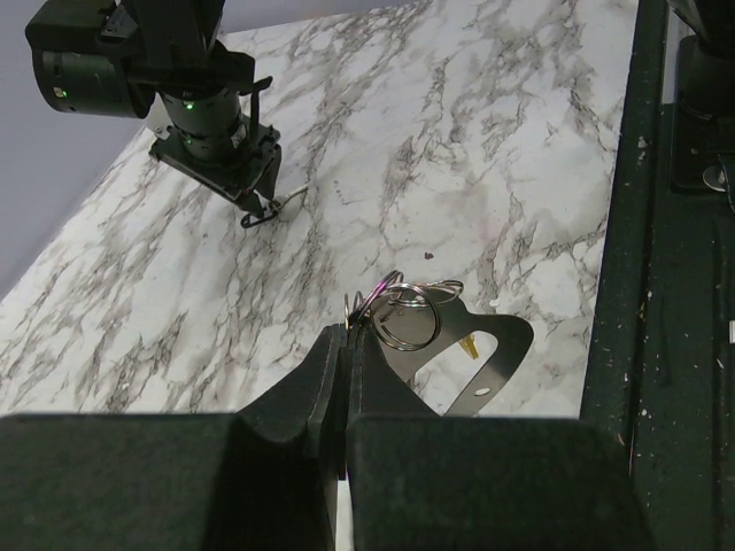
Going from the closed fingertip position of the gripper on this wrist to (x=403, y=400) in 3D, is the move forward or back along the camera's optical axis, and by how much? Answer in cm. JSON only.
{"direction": "back", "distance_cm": 6.2}

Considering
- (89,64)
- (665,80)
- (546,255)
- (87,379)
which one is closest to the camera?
(89,64)

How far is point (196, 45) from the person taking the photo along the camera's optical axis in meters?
0.276

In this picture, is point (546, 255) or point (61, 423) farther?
point (546, 255)

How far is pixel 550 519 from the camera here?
0.098ft

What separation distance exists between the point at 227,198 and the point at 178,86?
0.122m

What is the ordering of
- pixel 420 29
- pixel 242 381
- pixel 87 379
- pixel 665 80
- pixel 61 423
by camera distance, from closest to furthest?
1. pixel 61 423
2. pixel 242 381
3. pixel 665 80
4. pixel 87 379
5. pixel 420 29

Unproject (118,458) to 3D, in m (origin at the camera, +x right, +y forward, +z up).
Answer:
(-0.018, 0.032, -0.013)

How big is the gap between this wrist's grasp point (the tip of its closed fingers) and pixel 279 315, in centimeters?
28.5

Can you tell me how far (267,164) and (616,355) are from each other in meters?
0.337

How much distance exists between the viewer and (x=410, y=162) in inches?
18.84

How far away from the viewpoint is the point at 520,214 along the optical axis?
39.7 cm

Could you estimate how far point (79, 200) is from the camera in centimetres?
67.5

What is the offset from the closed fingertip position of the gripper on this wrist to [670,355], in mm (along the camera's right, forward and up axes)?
(206, 148, -31)

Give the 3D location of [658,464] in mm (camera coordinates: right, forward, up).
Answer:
(172, 266, -110)

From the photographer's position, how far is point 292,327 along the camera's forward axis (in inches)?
16.14

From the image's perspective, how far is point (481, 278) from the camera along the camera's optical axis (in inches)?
14.72

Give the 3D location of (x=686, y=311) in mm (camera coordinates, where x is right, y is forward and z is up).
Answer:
(218, 308, -21)

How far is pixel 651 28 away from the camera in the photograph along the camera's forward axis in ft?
1.554

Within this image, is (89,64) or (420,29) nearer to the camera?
(89,64)

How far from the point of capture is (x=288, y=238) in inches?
18.73

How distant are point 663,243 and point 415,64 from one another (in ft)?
1.258

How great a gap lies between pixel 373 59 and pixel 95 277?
0.463 m

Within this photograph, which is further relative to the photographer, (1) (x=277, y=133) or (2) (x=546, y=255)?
(1) (x=277, y=133)

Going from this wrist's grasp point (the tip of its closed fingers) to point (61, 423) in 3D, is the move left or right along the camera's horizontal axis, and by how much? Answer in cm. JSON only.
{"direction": "left", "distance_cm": 1.7}

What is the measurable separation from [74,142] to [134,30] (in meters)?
0.479

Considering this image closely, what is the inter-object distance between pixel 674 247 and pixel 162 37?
382 millimetres
